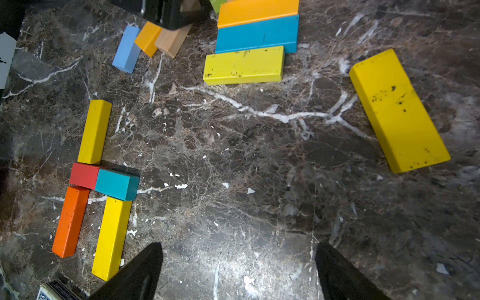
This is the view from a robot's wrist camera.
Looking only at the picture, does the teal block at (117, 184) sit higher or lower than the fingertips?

Higher

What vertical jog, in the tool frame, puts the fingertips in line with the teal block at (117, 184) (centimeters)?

Down 4.2 cm

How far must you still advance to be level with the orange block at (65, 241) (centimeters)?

Approximately 9.7 cm

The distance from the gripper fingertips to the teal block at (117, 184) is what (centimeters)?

Approximately 19.8 cm

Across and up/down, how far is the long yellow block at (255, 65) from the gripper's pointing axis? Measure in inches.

Right 0.7 in, then up 3.4 in

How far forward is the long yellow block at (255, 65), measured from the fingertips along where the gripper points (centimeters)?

Approximately 13.4 cm

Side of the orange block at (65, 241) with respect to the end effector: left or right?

Left

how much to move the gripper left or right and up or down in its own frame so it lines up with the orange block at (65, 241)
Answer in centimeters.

Left 24.4 cm, then down 12.1 cm

